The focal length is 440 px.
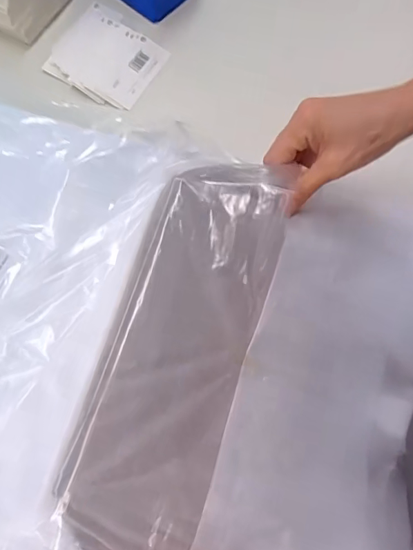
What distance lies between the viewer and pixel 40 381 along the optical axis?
0.314m

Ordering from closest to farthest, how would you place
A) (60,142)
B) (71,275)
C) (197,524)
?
(197,524), (71,275), (60,142)

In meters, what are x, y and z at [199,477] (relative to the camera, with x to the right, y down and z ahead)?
(-0.004, 0.132, 0.273)

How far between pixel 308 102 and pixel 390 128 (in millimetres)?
64

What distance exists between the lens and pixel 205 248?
1.029ft

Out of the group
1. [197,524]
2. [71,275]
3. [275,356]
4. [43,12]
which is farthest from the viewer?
[43,12]

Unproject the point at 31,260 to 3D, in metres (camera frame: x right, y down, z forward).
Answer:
(-0.149, -0.012, 0.366)

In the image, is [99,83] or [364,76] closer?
[99,83]

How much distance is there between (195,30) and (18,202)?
12.00 inches

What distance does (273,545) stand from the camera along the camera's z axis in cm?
26.4

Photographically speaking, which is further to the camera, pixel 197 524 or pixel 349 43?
pixel 349 43

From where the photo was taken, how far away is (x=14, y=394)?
1.034ft

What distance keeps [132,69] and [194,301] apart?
297 mm

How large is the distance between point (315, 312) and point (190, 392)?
0.350ft

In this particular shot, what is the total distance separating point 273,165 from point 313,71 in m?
0.462

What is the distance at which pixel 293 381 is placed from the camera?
304 mm

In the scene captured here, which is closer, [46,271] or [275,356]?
[275,356]

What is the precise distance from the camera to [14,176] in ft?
1.330

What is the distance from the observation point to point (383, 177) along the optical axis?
406 mm

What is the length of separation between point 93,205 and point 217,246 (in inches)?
4.83

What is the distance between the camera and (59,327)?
32.5cm

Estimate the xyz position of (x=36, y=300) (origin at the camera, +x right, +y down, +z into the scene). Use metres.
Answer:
(-0.136, 0.021, 0.341)

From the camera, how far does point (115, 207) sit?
1.131ft
